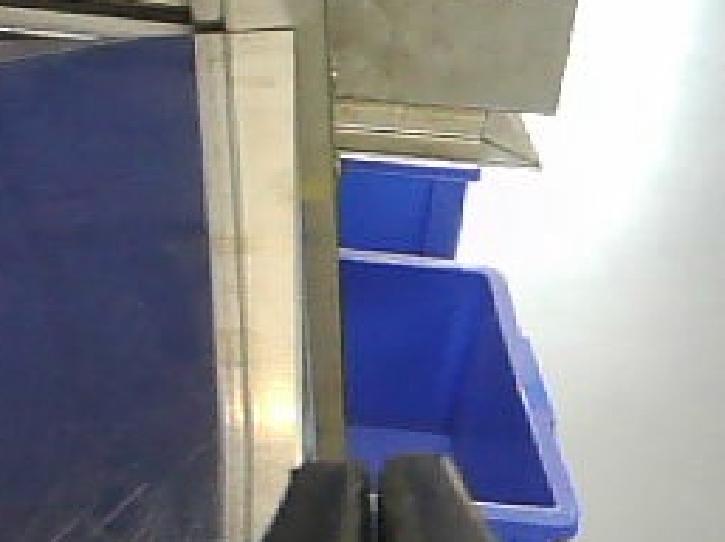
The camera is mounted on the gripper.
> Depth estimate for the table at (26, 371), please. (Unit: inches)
It's 15.9 inches away.
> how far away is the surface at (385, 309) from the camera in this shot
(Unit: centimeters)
Depth: 129.3 centimeters.
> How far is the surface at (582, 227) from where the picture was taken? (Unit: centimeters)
About 210.0 centimeters from the camera.
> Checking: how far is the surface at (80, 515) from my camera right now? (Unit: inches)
13.7 inches, roughly.
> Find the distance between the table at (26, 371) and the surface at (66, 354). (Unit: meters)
Estimated: 0.013 meters.
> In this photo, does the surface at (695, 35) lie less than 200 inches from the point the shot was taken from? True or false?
true
